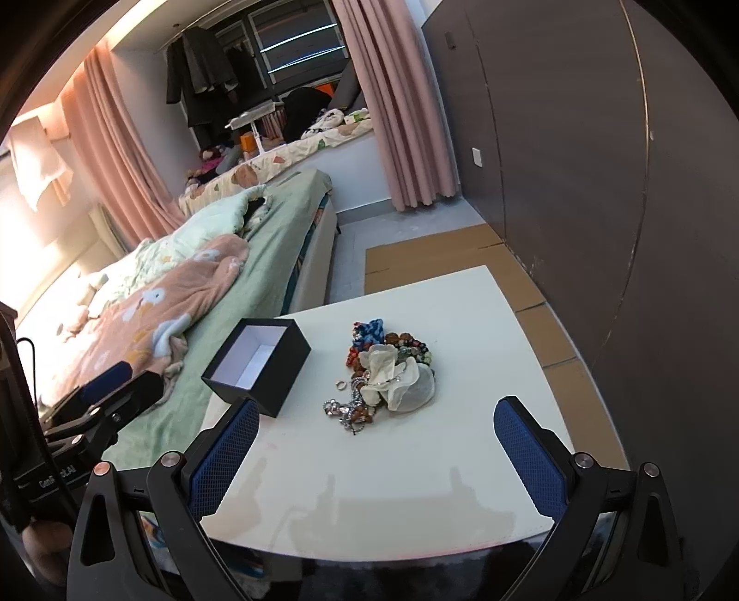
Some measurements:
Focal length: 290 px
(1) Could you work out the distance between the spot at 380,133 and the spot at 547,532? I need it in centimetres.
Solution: approx 165.4cm
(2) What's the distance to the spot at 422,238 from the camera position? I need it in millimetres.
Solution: 1403mm or so.
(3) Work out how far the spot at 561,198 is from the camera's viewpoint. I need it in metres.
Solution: Roughly 0.601m.
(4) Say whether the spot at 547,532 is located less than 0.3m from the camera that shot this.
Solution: Yes
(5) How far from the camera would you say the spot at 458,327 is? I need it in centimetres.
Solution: The depth is 34.2cm.
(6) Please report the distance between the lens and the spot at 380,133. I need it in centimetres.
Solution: Approximately 130.6cm.
